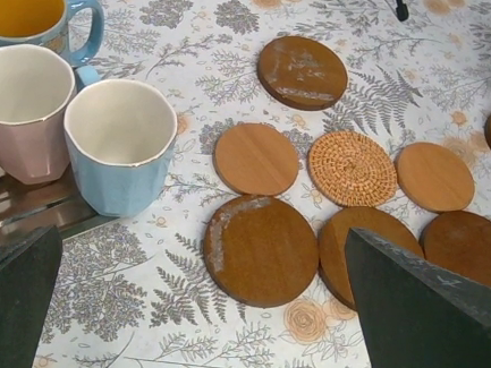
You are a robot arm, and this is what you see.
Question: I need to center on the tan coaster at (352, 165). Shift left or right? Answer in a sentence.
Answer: Measured against the claw, the tan coaster at (352, 165) lies right.

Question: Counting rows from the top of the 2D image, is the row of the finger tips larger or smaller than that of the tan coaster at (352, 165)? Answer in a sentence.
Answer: The row number is larger for the finger tips.

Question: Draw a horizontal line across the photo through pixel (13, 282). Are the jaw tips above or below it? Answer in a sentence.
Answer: The jaw tips appear above pixel (13, 282) in the photo.

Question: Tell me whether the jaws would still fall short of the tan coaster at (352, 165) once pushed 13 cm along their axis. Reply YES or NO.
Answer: YES

